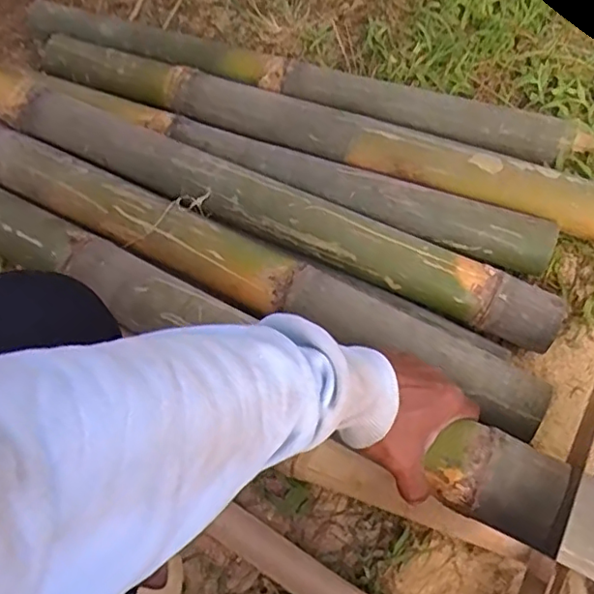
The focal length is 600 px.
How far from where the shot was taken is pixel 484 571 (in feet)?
1.83

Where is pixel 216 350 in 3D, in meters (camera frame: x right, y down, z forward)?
(-0.045, 0.030, 0.332)

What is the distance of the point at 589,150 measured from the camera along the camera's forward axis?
659mm

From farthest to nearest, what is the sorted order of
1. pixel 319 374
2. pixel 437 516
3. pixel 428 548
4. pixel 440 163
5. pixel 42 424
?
pixel 440 163
pixel 428 548
pixel 437 516
pixel 319 374
pixel 42 424

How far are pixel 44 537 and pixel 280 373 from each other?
151 millimetres

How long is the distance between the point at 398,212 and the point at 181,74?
30.2cm

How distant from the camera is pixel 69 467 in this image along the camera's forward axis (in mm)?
263

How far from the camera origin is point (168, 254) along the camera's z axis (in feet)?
1.95

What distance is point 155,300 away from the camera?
1.799 ft

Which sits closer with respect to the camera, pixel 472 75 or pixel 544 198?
pixel 544 198

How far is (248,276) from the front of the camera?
575 mm

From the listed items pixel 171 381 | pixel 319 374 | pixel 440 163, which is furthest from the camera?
pixel 440 163

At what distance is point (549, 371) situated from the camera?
0.60m

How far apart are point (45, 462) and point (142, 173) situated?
0.44 m

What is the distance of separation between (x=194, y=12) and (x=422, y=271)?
474 mm

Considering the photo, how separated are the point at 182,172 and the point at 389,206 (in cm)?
21.7

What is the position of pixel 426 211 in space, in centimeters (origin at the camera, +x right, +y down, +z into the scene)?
(13.0, -8.6, 59.7)

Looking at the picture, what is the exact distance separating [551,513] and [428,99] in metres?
0.45

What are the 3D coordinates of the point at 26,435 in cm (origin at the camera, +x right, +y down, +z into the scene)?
(-10.9, 5.6, 23.9)

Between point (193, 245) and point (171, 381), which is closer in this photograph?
point (171, 381)

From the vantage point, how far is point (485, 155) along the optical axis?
619mm

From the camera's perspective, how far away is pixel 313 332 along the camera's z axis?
1.334ft
